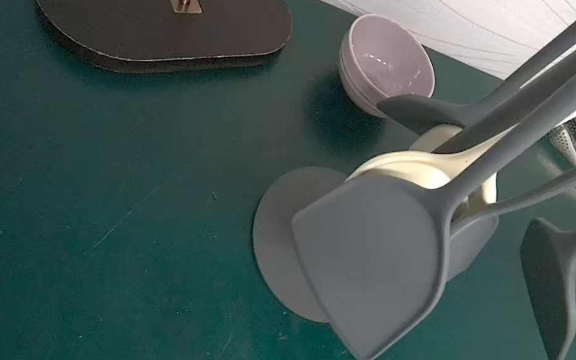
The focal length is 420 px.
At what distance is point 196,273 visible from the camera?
0.347 meters

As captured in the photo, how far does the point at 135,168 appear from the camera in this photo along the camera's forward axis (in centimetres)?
36.3

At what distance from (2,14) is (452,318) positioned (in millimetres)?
455

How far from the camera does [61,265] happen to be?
0.322 meters

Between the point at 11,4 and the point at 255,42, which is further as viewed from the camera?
the point at 255,42

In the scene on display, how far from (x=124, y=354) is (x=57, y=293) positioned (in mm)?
55

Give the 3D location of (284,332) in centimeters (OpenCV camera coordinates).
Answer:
(0.1, 11.4, 35.0)

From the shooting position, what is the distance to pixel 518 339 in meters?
0.428

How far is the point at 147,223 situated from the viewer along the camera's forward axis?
350mm

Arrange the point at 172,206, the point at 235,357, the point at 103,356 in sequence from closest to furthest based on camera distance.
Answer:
the point at 103,356, the point at 235,357, the point at 172,206

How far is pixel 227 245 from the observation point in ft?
1.192

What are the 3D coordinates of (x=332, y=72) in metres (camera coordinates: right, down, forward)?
(0.053, -0.117, 0.483)

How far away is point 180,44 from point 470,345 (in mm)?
387

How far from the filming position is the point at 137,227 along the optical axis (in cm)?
34.6

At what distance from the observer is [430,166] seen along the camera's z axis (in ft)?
0.700

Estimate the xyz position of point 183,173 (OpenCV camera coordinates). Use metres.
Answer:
(-0.079, -0.006, 0.375)

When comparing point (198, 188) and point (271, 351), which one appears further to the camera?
point (198, 188)

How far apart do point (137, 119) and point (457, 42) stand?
0.450 metres

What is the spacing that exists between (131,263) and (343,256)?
0.525 feet

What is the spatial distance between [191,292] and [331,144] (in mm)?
190

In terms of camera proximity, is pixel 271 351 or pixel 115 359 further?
pixel 271 351

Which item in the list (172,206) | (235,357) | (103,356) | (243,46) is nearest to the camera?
(103,356)

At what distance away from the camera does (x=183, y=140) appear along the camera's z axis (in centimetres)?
38.6
